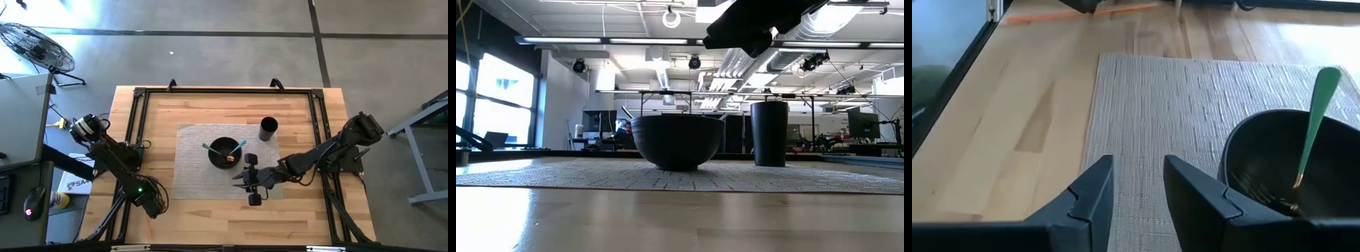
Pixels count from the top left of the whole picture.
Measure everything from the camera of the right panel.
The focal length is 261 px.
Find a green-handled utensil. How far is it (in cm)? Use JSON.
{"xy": [1313, 124], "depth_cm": 22.2}
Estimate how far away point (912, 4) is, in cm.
47.2
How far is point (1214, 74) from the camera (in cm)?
36.9
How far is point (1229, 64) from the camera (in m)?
0.38
